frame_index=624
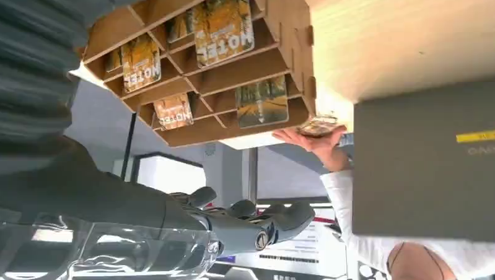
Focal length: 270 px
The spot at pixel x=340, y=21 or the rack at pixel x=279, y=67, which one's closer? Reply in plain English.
When the rack at pixel x=279, y=67 and the spot at pixel x=340, y=21 are compared by distance to the camera, the closer is the rack at pixel x=279, y=67.
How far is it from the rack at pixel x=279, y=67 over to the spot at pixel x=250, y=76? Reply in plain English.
The direct distance between the rack at pixel x=279, y=67 and the spot at pixel x=250, y=76 works out to 2.8 centimetres.
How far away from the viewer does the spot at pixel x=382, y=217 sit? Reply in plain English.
The z-distance from the camera to the spot at pixel x=382, y=217 is 37.3 centimetres.
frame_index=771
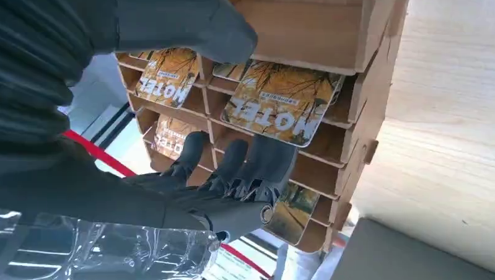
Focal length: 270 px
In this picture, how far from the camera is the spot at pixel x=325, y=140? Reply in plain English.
The camera sees the spot at pixel x=325, y=140 at a depth of 15.6 centimetres.
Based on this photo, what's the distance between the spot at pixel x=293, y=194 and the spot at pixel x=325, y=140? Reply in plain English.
From the spot at pixel x=293, y=194 to the spot at pixel x=325, y=140 it is 5.2 centimetres.
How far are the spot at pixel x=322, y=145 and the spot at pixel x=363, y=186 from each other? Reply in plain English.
Taking depth into account, the spot at pixel x=322, y=145 and the spot at pixel x=363, y=186 are 24.6 centimetres apart.
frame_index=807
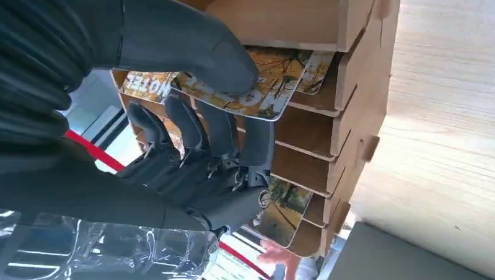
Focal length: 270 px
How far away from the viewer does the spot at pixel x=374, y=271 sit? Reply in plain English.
The camera sees the spot at pixel x=374, y=271 at a depth of 38.1 centimetres.
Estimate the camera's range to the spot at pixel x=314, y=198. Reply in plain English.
The estimated depth of the spot at pixel x=314, y=198 from the camera is 19.1 centimetres.
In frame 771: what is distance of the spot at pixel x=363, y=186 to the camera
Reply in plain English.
The scene depth at the spot at pixel x=363, y=186 is 36.4 centimetres.
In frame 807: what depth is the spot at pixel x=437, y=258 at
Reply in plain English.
The scene depth at the spot at pixel x=437, y=258 is 38.4 centimetres.
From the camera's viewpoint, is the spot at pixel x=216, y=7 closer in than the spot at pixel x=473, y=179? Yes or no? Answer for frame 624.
Yes.
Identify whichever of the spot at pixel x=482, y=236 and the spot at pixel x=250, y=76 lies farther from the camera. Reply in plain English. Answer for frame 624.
Between the spot at pixel x=482, y=236 and the spot at pixel x=250, y=76, the object deeper in the scene is the spot at pixel x=482, y=236.
